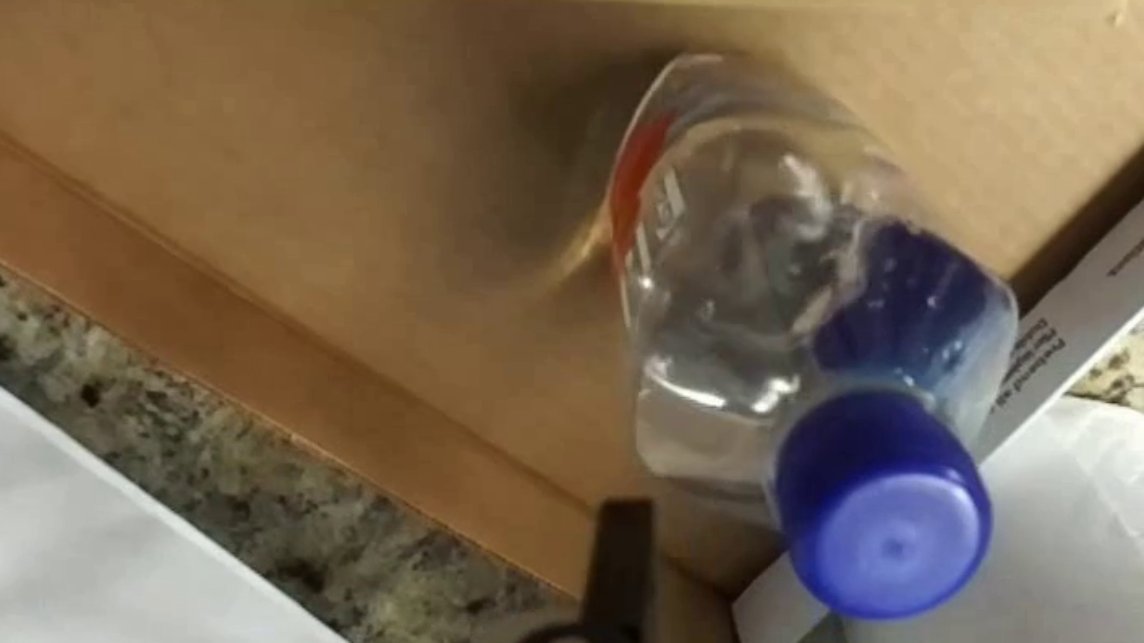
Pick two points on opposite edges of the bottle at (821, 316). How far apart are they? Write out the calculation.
Physical span: about 6.8 cm
Endpoints: (688, 492), (915, 194)
Span in the image = sqrt((915 - 688)^2 + (492 - 194)^2) = 375 px
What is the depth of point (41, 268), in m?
0.280
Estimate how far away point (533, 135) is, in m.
0.311
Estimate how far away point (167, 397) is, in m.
0.339
